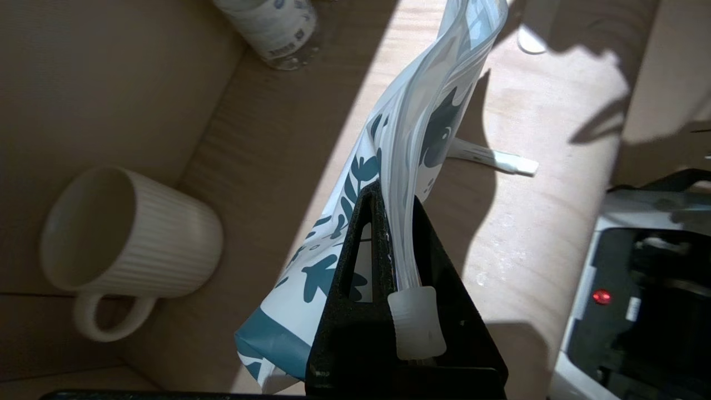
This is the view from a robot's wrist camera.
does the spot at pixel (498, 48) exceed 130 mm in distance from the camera Yes
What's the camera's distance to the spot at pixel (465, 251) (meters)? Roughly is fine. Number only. 0.26
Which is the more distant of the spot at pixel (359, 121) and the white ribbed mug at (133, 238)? spot at pixel (359, 121)
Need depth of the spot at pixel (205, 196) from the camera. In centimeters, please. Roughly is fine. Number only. 35
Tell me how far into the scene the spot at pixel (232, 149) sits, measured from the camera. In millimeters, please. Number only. 354
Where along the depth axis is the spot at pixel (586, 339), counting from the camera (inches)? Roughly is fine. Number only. 25
